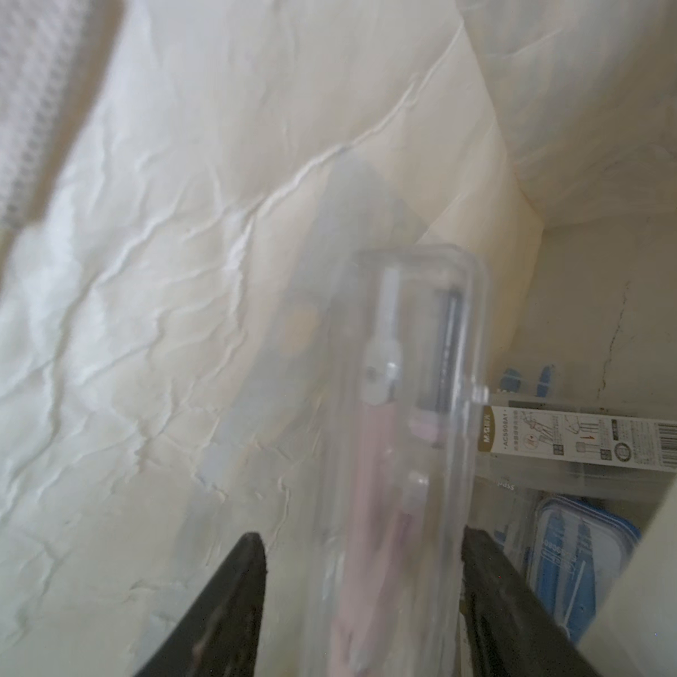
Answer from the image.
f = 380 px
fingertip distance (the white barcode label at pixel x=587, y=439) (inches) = 7
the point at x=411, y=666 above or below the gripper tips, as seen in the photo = below
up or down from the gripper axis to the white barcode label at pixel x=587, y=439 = down
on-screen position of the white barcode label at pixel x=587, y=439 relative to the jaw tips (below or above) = above
